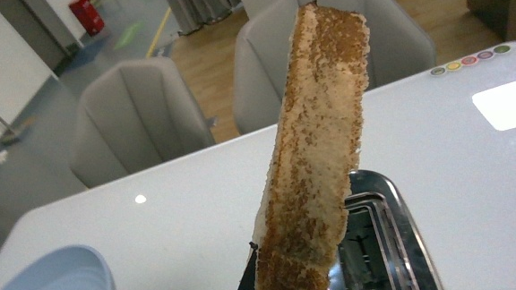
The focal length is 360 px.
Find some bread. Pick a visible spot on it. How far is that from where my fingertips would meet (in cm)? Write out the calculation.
Where the fingertips would meet: pixel (258, 251), depth ≈ 10.0 cm
Bread: pixel (302, 216), depth ≈ 7.3 cm
Forward = object depth - fingertip depth = 7.3 - 10.0 = -2.7 cm
Right of the fingertips ≈ 0.7 cm
Down from the fingertips ≈ -1.3 cm
Distance = sqrt(forward^2 + right^2 + down^2) = sqrt((-2.7)^2 + 0.7^2 + (-1.3)^2) = 3.1 cm
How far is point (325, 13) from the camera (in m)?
0.08
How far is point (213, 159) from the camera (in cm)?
79.5
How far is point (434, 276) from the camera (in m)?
0.27
